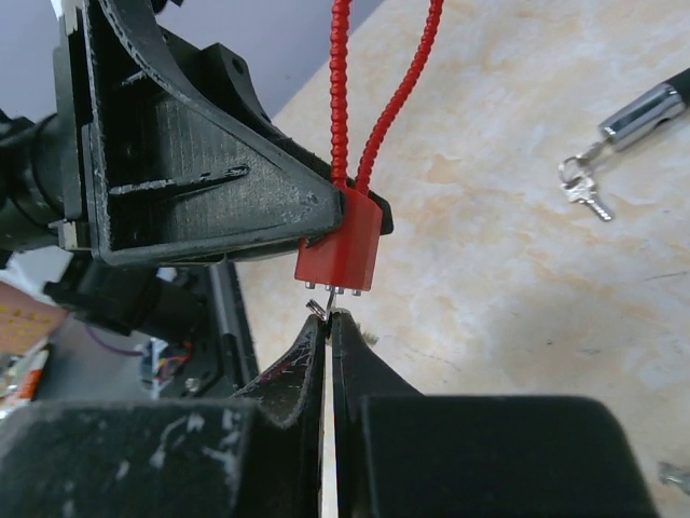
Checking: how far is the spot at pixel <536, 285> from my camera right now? around 10.5 inches
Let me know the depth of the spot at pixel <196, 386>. around 16.8 inches
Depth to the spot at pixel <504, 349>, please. around 10.3 inches
